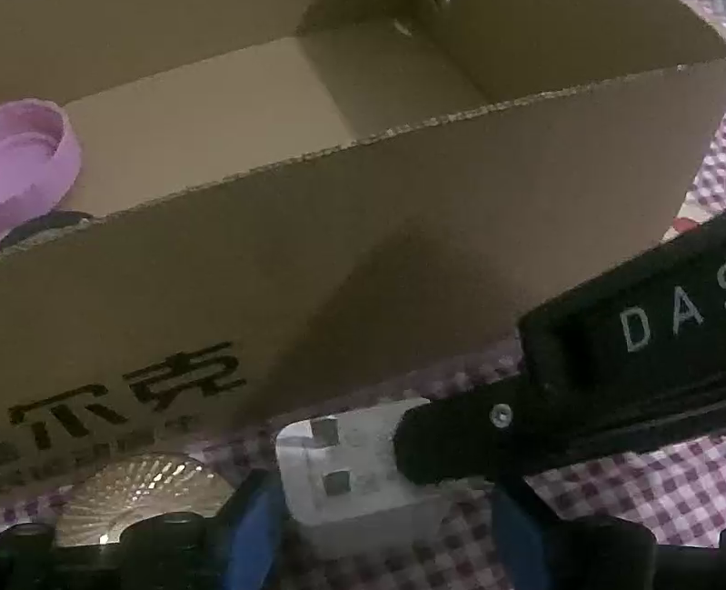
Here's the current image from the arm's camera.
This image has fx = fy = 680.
<question>Find the purple lid and give the pixel.</question>
<answer>(6, 176)</answer>
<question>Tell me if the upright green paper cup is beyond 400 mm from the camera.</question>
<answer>no upright green paper cup visible</answer>
<question>Distance of the white plug adapter from the lens, in millimeters?</question>
<answer>151 mm</answer>
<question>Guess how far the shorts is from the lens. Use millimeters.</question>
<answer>no shorts visible</answer>
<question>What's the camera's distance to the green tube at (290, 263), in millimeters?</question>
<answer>can't see any green tube</answer>
<question>what depth is the cardboard box at (202, 313) at
Use millimeters.</question>
<answer>155 mm</answer>
<question>I need to know which of point (707, 526) and point (599, 417) is farther from the camera.</question>
<answer>point (707, 526)</answer>
